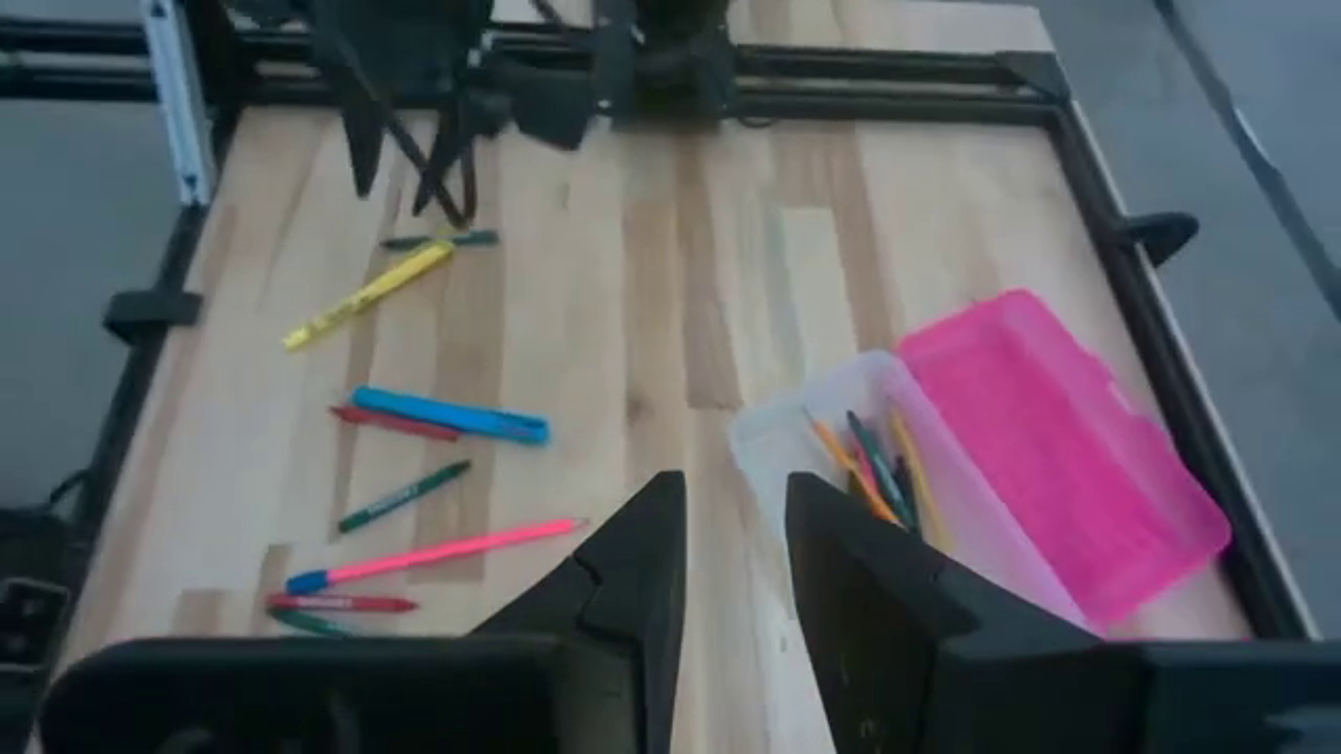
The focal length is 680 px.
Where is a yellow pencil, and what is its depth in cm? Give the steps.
Pixel: (434, 252)
Opposite edges: (284, 345), (449, 243)
Apparent span = sqrt((449 - 284)^2 + (345 - 243)^2) = 194 px
Physical span: about 13.7 cm
Depth = focal length * physical span / apparent span = 680 * 13.7 / 194 = 48.0 cm
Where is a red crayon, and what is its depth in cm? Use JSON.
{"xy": [346, 604], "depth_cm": 39.8}
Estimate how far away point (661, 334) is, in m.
0.50
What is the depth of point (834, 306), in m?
0.53
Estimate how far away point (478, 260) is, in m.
0.52
